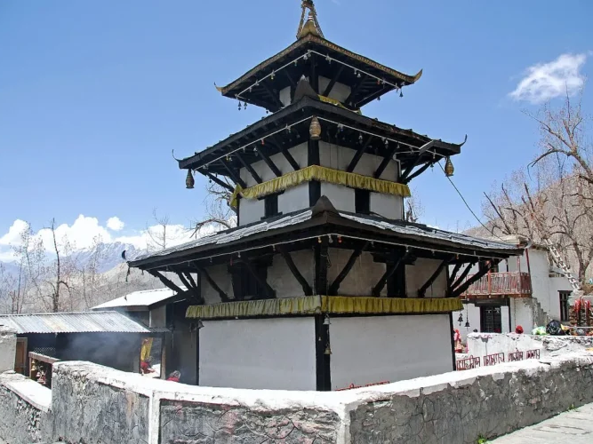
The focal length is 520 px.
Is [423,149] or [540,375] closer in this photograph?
[540,375]

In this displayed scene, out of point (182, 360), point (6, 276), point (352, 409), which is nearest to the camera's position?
point (352, 409)

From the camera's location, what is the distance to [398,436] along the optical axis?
553 centimetres

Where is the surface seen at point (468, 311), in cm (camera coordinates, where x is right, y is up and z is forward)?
(1208, -629, 3637)

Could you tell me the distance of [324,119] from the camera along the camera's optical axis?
12.1m

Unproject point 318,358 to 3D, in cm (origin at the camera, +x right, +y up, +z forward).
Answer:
(44, -273, 1033)

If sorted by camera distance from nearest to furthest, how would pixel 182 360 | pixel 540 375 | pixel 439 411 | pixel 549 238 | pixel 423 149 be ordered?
1. pixel 439 411
2. pixel 540 375
3. pixel 423 149
4. pixel 182 360
5. pixel 549 238

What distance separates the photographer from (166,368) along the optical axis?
784 inches

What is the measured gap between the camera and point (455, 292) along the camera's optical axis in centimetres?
1390

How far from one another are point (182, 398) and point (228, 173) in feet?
35.2

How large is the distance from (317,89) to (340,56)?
106cm

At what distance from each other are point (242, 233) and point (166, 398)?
5.83 metres

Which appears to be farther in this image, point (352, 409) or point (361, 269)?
point (361, 269)

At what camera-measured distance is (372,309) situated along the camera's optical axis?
37.0ft

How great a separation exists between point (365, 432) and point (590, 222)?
5225cm

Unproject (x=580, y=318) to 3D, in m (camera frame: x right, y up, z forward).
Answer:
(15.62, -5.31, 28.41)

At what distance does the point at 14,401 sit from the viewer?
11969mm

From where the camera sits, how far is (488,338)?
82.7 feet

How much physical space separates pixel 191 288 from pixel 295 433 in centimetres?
956

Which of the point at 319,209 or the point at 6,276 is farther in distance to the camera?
the point at 6,276

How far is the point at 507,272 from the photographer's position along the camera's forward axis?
34.5m

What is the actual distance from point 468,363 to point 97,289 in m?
48.8

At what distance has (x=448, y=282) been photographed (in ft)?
46.3
